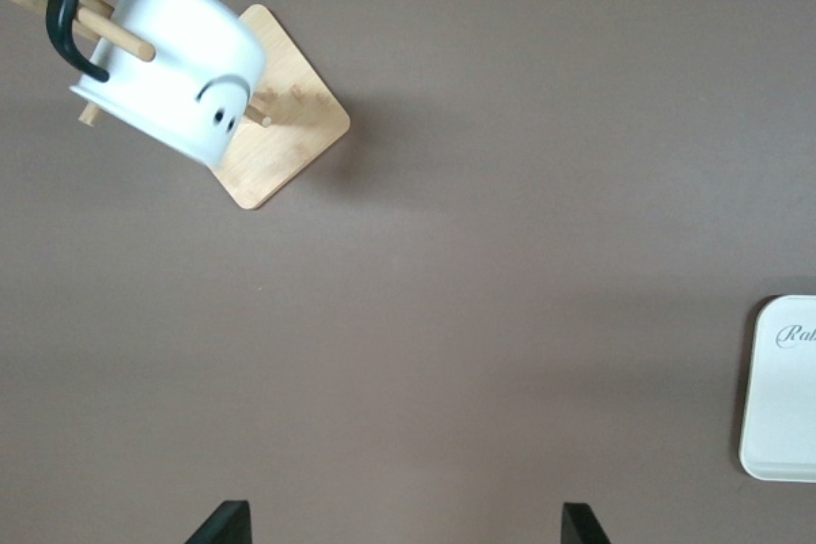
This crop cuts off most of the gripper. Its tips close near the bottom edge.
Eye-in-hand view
What's the vertical misalignment between the gripper heading and the cup @ column 185, row 98, seen in the wrist cam? Answer in cm.
Answer: The tool-frame vertical offset from the gripper line to the cup @ column 185, row 98 comes out to 18.9 cm up.
Relative to where the hand is now, is the cup @ column 185, row 98 left or right?
Answer: The side of the gripper that the cup @ column 185, row 98 is on is the left.
